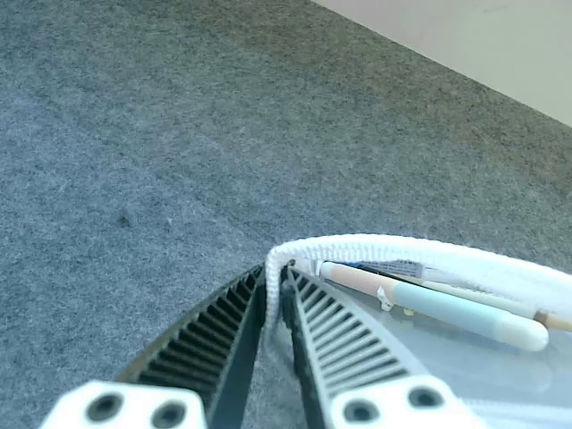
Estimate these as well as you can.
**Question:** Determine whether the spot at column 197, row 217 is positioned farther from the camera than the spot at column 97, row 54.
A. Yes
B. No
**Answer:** B.

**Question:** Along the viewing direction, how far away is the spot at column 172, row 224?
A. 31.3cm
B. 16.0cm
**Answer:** A.

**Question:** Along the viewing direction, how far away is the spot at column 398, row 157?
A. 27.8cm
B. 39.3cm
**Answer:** B.

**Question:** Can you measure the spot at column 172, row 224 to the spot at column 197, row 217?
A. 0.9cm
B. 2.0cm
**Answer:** B.

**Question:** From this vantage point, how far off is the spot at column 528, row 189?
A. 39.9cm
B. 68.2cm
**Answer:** A.

